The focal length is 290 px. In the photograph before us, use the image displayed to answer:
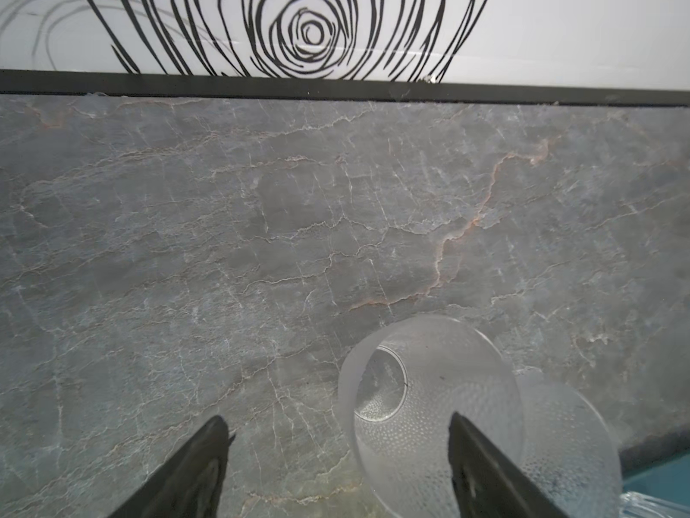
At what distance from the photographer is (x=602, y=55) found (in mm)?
325

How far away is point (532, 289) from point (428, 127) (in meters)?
0.166

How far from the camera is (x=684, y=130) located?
345 millimetres

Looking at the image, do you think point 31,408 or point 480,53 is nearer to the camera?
point 31,408

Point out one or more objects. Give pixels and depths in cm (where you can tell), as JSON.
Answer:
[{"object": "worktop", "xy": [241, 202], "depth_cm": 22.6}, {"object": "frosted glass", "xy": [422, 390]}]

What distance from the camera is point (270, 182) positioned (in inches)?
9.22

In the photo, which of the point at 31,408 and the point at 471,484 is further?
the point at 31,408

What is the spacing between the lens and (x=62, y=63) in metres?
0.240

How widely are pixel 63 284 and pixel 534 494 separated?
26.3 centimetres

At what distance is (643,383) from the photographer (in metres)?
0.255

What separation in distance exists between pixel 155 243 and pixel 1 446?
0.136 meters

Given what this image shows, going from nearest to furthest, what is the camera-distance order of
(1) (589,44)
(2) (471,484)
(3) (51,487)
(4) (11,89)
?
(2) (471,484) → (3) (51,487) → (4) (11,89) → (1) (589,44)

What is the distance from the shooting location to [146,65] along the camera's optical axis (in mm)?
255

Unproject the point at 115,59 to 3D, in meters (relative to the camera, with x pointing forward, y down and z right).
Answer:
(0.246, -0.158, -0.196)

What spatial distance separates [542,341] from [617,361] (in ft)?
0.245

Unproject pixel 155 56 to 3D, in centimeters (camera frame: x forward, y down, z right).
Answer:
(25.1, -16.4, -16.5)

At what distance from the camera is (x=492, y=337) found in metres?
0.238

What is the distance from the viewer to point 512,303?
249mm
